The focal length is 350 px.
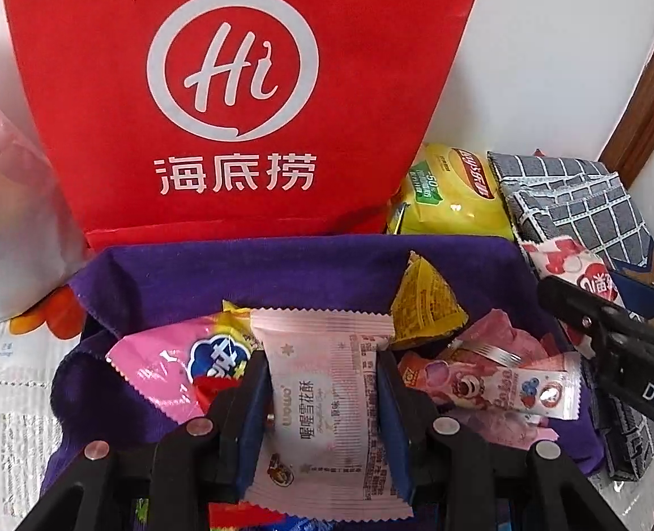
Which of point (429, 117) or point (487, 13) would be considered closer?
point (429, 117)

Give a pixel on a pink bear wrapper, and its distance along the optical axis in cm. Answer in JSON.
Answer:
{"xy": [491, 383], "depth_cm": 17.3}

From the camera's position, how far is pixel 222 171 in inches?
7.43

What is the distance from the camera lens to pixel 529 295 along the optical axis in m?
0.246

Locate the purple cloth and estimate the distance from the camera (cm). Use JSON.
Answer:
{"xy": [270, 270], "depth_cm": 24.2}

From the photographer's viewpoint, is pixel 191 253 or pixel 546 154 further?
pixel 546 154

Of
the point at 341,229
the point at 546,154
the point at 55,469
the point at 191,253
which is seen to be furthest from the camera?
the point at 546,154

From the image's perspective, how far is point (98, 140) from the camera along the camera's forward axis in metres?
0.150

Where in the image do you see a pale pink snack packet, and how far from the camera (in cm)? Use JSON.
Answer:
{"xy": [327, 411], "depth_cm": 9.7}

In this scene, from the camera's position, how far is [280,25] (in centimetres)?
12.8

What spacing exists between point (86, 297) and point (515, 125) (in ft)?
1.512

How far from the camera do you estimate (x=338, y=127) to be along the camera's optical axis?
0.180m

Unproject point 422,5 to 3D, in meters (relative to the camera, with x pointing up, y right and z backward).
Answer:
(0.122, 0.045, -0.126)

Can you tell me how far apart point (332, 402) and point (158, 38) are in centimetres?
16.4

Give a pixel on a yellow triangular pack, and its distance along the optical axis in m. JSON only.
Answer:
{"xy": [423, 304], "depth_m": 0.211}

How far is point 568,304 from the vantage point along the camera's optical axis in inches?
5.21

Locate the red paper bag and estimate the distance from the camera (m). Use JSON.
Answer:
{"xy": [242, 66], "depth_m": 0.141}

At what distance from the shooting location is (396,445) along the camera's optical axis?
0.254 ft

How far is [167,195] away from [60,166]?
0.072 m

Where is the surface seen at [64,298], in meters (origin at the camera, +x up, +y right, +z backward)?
(-0.024, -0.204, -0.214)

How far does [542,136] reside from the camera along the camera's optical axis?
0.377m

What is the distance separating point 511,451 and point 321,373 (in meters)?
0.061
